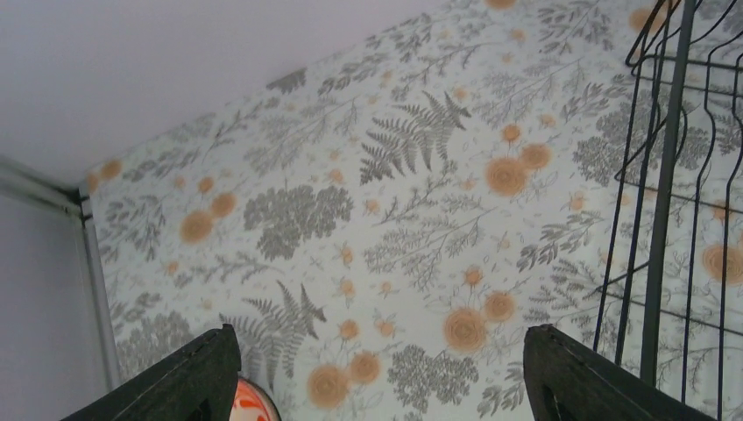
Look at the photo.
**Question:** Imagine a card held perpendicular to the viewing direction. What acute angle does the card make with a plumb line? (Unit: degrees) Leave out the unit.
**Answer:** 69

